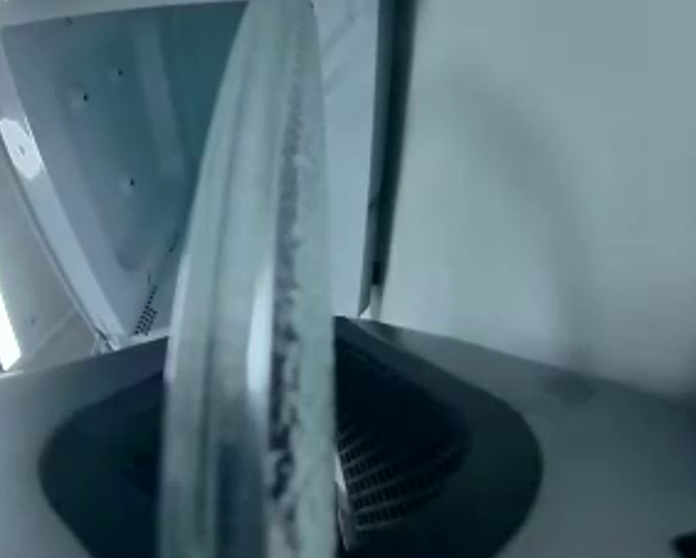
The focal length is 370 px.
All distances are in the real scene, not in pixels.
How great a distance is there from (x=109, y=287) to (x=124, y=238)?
0.061 meters

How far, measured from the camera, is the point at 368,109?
6.72 inches

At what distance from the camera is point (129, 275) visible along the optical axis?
32.1cm

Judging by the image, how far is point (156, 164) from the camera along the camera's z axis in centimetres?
38.5

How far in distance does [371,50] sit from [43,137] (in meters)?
0.206

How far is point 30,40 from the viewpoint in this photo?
0.448 ft

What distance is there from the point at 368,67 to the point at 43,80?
0.200 m

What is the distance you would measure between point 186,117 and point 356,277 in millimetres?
317

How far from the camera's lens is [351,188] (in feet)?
0.677

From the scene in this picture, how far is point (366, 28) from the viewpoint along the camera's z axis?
14.0cm

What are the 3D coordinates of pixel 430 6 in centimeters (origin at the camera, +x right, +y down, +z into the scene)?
(4.0, -11.2, 12.9)

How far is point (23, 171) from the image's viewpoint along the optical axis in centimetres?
18.1

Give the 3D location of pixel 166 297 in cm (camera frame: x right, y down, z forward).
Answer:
(-18.1, 2.7, 36.2)

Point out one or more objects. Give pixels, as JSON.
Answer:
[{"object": "turntable plate", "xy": [245, 339]}]

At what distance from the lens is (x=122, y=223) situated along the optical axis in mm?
319
